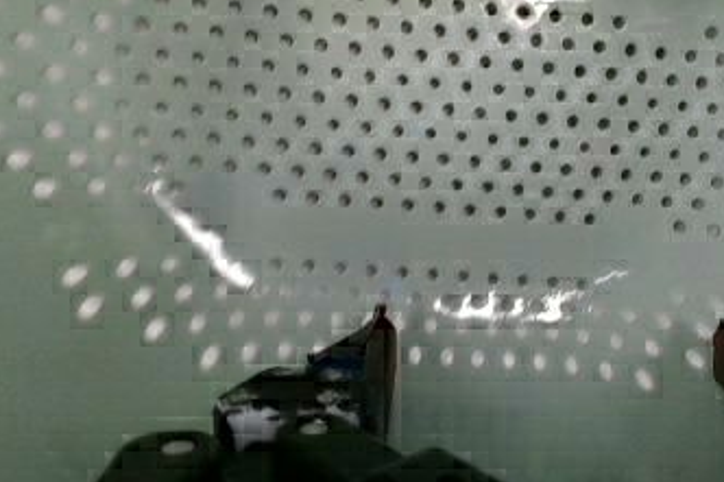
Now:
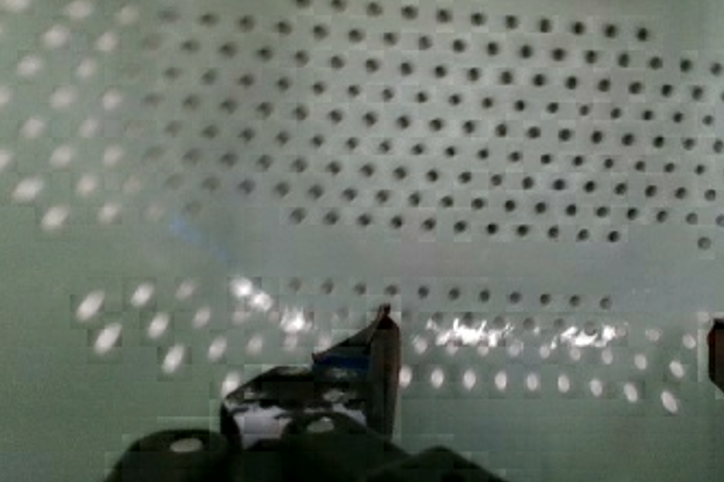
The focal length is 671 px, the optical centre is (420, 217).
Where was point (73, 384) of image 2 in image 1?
out of view
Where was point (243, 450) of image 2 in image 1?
on the gripper
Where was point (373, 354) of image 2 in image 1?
on the gripper
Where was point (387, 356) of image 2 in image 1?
on the gripper
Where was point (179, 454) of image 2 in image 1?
on the gripper
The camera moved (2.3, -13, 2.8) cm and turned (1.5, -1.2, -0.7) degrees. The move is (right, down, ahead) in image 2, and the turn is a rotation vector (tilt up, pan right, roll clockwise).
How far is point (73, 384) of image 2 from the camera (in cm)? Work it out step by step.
In image 1: out of view, so can't triangulate
Estimated depth ≈ 18.6 cm
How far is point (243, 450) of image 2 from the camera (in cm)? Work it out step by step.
In image 1: it moves with the camera, so can't triangulate
Estimated depth ≈ 10.2 cm
